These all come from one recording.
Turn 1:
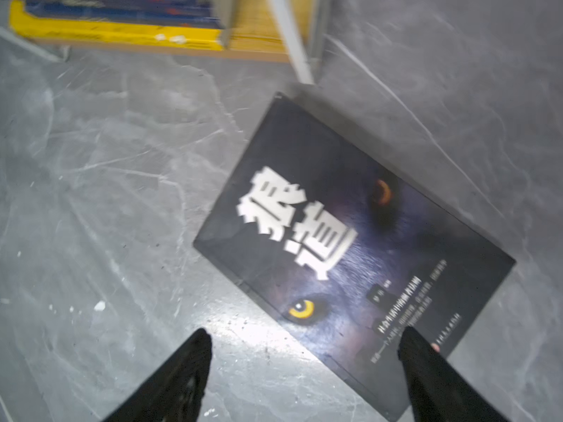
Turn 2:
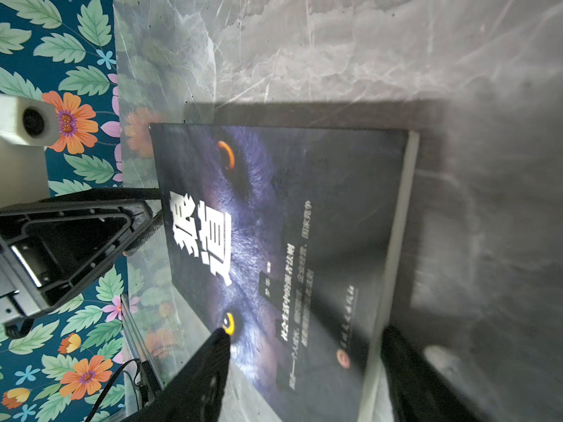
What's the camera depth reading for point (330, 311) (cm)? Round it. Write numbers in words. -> nine centimetres
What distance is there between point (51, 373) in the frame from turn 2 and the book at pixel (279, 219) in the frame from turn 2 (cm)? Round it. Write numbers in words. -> seventy-three centimetres
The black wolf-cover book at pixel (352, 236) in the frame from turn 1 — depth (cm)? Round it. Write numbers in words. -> eighteen centimetres
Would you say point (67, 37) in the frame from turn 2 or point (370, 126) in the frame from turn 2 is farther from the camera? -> point (67, 37) in the frame from turn 2
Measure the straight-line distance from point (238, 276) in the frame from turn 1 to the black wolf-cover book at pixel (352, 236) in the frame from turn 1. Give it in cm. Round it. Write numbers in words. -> ten centimetres
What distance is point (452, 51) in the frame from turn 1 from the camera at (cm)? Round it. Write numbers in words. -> eighteen centimetres
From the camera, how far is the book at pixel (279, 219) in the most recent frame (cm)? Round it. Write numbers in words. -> ten centimetres
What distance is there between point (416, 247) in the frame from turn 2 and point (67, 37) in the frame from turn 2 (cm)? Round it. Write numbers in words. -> sixty-five centimetres
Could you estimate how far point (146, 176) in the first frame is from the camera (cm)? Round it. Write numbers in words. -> twenty-five centimetres
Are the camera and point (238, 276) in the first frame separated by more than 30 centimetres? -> no
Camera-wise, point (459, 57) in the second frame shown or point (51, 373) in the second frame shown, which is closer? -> point (459, 57) in the second frame shown
